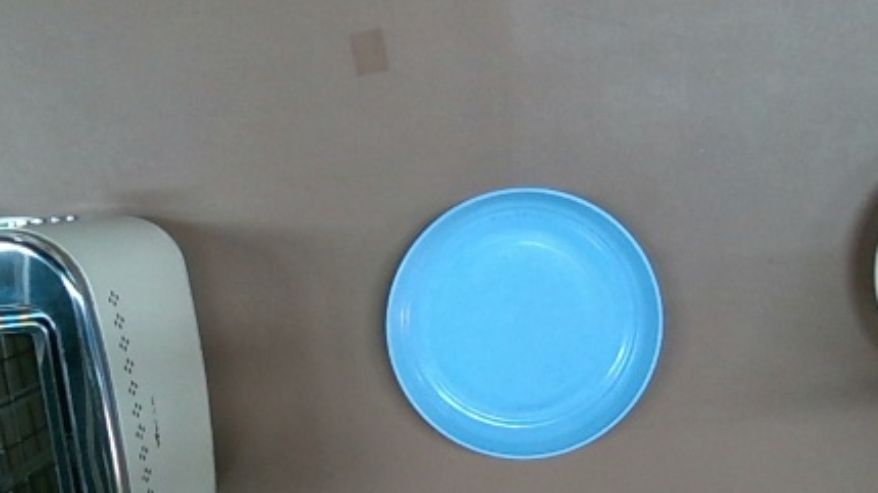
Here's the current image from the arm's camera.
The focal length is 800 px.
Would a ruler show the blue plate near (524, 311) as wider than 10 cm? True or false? true
